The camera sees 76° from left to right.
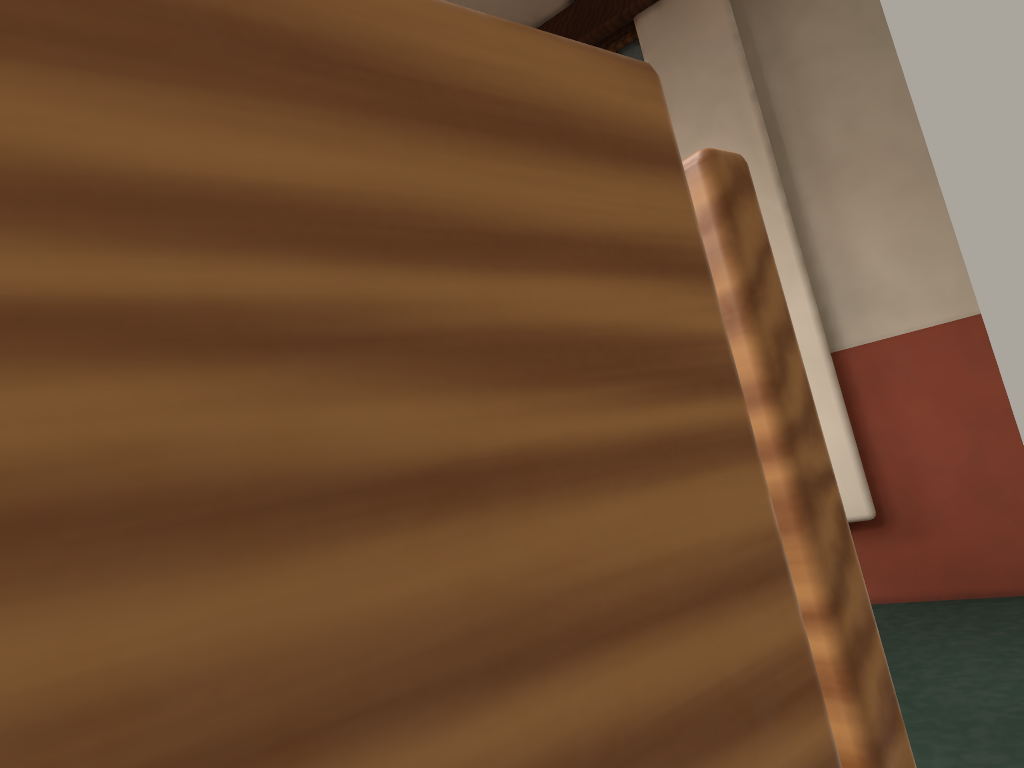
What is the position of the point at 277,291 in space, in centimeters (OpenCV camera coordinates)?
(-6.7, -2.7, 18.9)

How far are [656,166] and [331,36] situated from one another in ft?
0.508

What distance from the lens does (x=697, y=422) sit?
11.03 inches

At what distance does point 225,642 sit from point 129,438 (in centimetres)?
5.5

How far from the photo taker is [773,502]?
1.367 feet

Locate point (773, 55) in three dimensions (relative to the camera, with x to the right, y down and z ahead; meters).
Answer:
(1.171, -1.471, 2.956)

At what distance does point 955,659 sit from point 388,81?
2437 mm

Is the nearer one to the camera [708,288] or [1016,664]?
[708,288]

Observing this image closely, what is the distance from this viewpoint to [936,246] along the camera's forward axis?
2.599 m

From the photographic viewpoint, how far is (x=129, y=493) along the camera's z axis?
15.7 cm

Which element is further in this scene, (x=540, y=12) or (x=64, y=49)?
(x=540, y=12)

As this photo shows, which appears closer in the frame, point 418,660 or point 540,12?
point 418,660

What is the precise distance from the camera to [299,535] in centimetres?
17.7

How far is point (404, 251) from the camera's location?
0.217 meters

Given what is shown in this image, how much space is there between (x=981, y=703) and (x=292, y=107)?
2.155 m

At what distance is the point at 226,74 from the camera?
0.196m

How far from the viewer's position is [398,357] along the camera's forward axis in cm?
20.6

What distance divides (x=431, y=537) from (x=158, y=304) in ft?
0.323

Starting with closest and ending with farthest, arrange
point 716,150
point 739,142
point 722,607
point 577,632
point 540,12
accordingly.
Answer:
point 577,632
point 722,607
point 716,150
point 739,142
point 540,12

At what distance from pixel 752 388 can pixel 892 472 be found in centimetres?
268.4

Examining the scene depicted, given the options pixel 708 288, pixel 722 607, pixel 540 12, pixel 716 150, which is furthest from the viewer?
pixel 540 12

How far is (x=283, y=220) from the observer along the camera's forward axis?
0.196 m

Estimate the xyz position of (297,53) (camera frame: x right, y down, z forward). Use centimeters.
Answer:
(-6.9, -10.6, 21.2)
